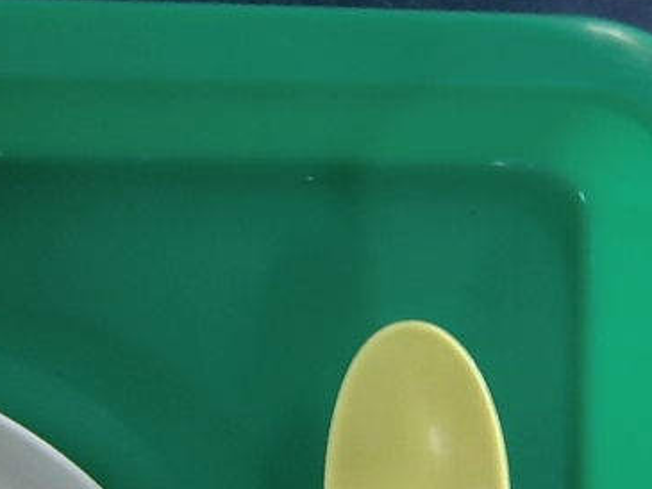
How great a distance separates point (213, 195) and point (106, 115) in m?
0.029

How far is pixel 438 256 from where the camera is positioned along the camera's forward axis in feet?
0.605

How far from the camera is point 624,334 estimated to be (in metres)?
0.174

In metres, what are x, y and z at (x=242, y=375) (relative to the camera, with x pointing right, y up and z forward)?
(-0.018, -0.029, 0.182)

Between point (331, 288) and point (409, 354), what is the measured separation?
34 millimetres

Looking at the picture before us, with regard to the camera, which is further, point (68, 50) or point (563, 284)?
point (563, 284)

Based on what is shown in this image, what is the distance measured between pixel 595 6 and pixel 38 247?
135 millimetres

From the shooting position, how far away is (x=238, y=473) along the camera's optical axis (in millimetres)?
181

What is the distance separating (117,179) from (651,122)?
11.1 centimetres

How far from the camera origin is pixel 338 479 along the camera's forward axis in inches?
5.93

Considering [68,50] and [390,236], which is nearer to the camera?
[68,50]

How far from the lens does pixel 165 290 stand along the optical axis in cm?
18.3

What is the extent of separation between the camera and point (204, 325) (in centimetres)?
18.2

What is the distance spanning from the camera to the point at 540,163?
18.3 centimetres

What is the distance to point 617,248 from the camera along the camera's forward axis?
0.177 metres

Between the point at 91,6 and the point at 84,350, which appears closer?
the point at 91,6

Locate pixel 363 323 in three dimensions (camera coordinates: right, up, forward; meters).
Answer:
(0.008, -0.018, 0.183)

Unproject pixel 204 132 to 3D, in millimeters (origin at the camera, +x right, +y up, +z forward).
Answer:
(-25, 23, 174)

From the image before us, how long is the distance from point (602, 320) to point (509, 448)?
0.116ft

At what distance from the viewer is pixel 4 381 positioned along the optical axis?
0.181m

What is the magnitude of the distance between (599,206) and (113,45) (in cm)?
10.6
